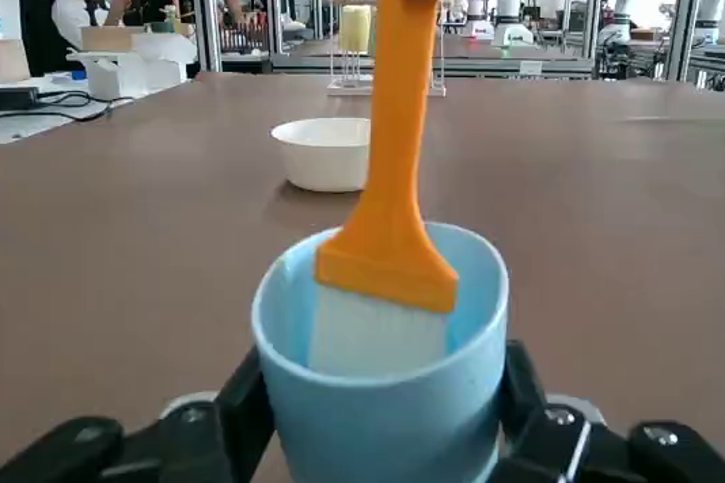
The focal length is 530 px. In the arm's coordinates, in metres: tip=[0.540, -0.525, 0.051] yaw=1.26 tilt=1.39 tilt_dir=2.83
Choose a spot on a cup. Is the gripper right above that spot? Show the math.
Cup: pixel (383, 385)
Where the gripper would land: (394, 358)
Offset right in the image ~ 0.002 m
Offset up in the image ~ -0.049 m
Image right, in the arm's axes = (cos(yaw), sin(yaw)) = (cos(1.26), sin(1.26)) = (0.306, 0.952)
Image up, in the arm's axes = (-sin(yaw), cos(yaw)) = (-0.952, 0.306)
Move = offset right * image right + offset up * image up = 0.002 * (0.306, 0.952) + (-0.049) * (-0.952, 0.306) = (0.047, -0.013) m
New position = tip + move = (0.540, -0.525) + (0.047, -0.013) = (0.587, -0.538) m
Length of the move = sqrt(0.047**2 + (-0.013)**2) = 0.049 m
Lined up (within 0.02 m)? 0.049 >= 0.02, so no
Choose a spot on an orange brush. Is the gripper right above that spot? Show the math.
Orange brush: pixel (391, 168)
Where the gripper would land: (394, 358)
Offset right in the image ~ 0.002 m
Offset up in the image ~ -0.015 m (measured parallel to the ground, though from here the point appears above the landing spot)
Image right, in the arm's axes = (cos(yaw), sin(yaw)) = (cos(1.26), sin(1.26)) = (0.306, 0.952)
Image up, in the arm's axes = (-sin(yaw), cos(yaw)) = (-0.952, 0.306)
Move = offset right * image right + offset up * image up = 0.002 * (0.306, 0.952) + (-0.015) * (-0.952, 0.306) = (0.015, -0.003) m
New position = tip + move = (0.540, -0.525) + (0.015, -0.003) = (0.555, -0.528) m
Length of the move = sqrt(0.015**2 + (-0.003)**2) = 0.015 m
Lined up (within 0.02 m)? 0.015 < 0.02, so yes
